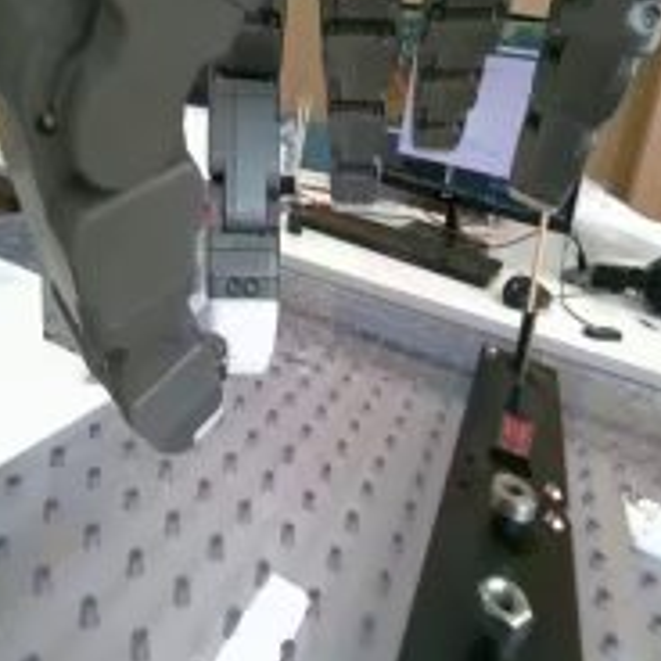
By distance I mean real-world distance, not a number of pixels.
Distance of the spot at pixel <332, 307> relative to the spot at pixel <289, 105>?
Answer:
106.0in
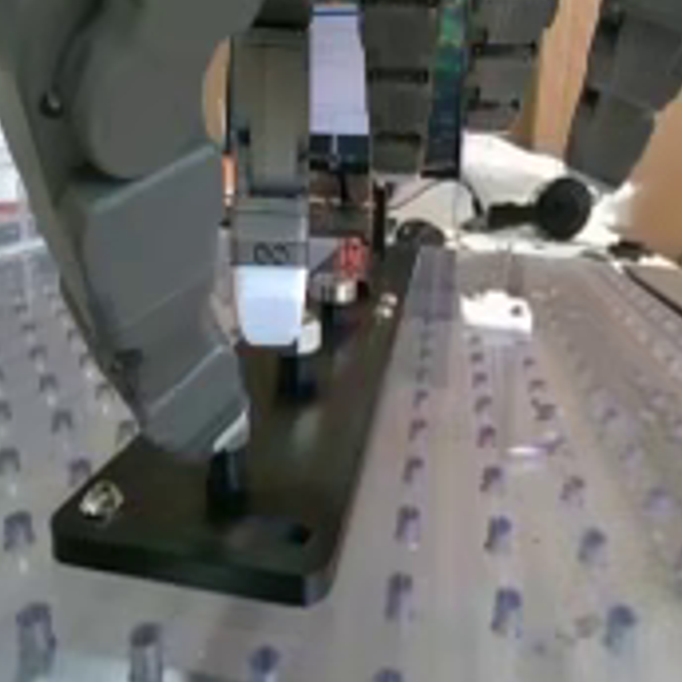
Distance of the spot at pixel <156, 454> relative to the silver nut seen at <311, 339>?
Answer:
2.7in
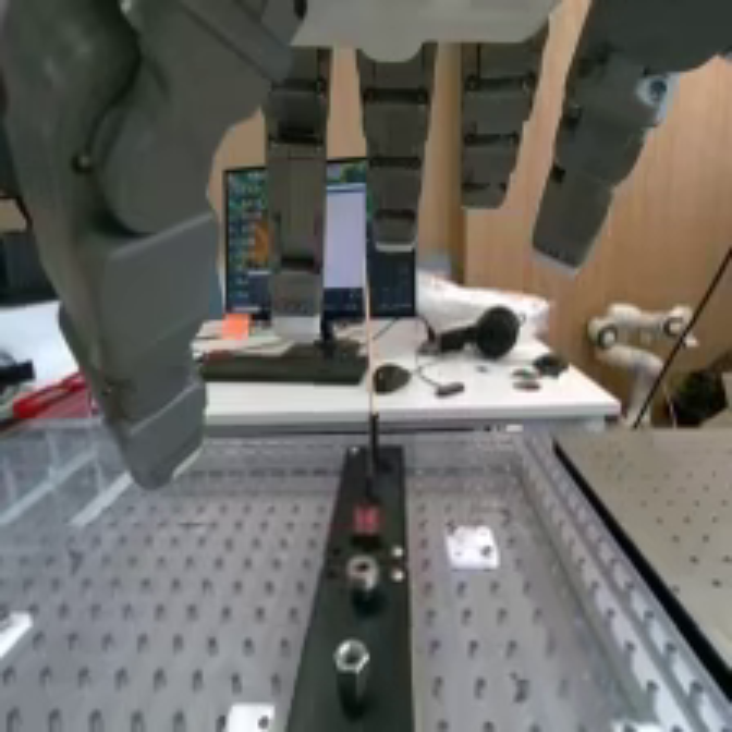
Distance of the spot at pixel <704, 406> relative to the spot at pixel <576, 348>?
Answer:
32.5in
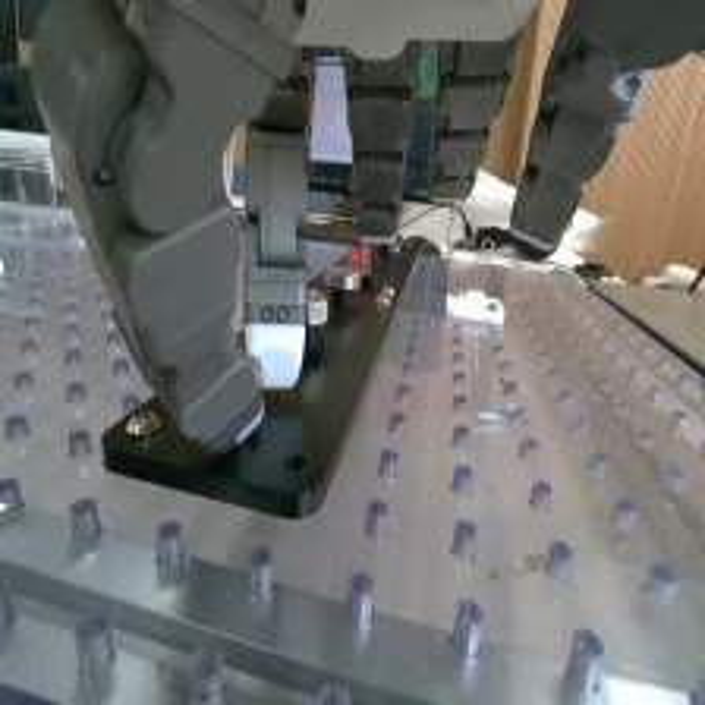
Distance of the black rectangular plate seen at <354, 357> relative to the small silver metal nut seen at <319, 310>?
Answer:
0.9in
